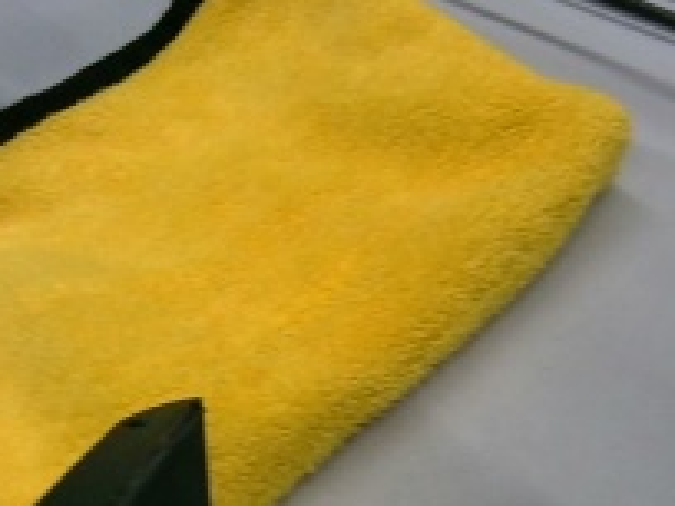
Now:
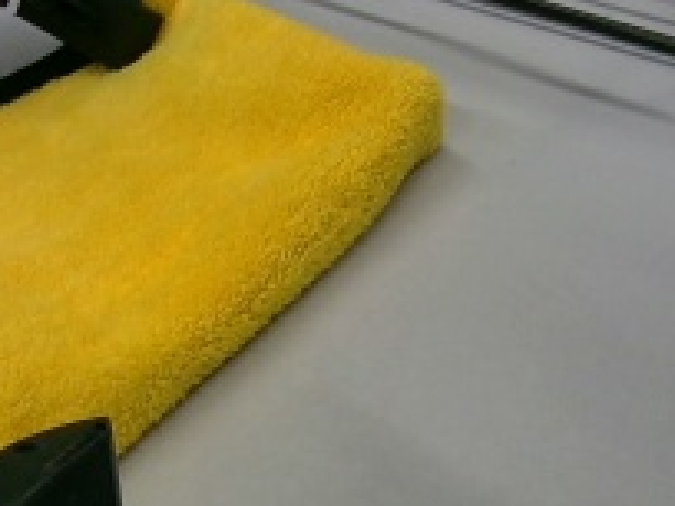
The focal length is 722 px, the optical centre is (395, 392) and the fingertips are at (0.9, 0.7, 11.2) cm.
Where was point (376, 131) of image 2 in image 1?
[562, 169]
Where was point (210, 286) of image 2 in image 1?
[380, 329]
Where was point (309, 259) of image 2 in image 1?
[485, 306]
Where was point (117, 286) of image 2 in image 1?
[271, 317]
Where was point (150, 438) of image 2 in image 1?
[303, 489]
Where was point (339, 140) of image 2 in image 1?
[518, 175]
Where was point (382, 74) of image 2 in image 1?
[568, 105]
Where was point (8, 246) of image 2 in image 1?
[142, 258]
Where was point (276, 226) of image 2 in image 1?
[453, 268]
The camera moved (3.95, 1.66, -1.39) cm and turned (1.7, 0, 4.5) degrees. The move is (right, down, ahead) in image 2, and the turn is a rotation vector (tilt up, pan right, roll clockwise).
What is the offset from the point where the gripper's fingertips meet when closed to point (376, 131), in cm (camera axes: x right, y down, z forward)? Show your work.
Same point in image 1: (562, 169)
Lens distortion: small
Corrected for the turn = (562, 169) rotated by (-1.7, 0, -4.5) degrees = (543, 180)
Shift in x = 543 - 376 = 167 px
Pixels from centre = 543 - 395 = 148 px
Depth = (focal length * move right - pixels from centre * move ahead) / shift = (722 * 3.95 - 148 * (-1.39)) / 167 = (2851.9 - (-205.72)) / 167 = 3057.62 / 167 = 18.3 cm
Right of the camera = (x - centre x) * depth / focal length = (376 - 395) * 18.3 / 722 = -0.5 cm
Down from the camera = (y - centre y) * depth / focal length = (131 - 392) * 18.3 / 722 = -6.6 cm
From the fingertips = (right, down, depth) - fingertips = (-0.5, -6.6, 18.3) - (0.9, 0.7, 11.2) = (-1.4, -7.3, 7.1) cm
Would closing now pinch that exact spot? no
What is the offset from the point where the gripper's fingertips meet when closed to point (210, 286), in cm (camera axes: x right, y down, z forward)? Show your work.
Same point in image 1: (380, 329)
Lens distortion: small
Corrected for the turn = (380, 329) rotated by (-1.7, 0, -4.5) degrees = (376, 352)
Shift in x = 376 - 210 = 166 px
Pixels from centre = 376 - 395 = -19 px
Depth = (focal length * move right - pixels from centre * move ahead) / shift = (722 * 3.95 - (-19) * (-1.39)) / 166 = (2851.9 - 26.41) / 166 = 2825.49 / 166 = 17.0 cm
Right of the camera = (x - centre x) * depth / focal length = (210 - 395) * 17.0 / 722 = -4.4 cm
Down from the camera = (y - centre y) * depth / focal length = (286 - 392) * 17.0 / 722 = -2.5 cm
From the fingertips = (right, down, depth) - fingertips = (-4.4, -2.5, 17.0) - (0.9, 0.7, 11.2) = (-5.3, -3.2, 5.8) cm
Would closing now pinch that exact spot? no
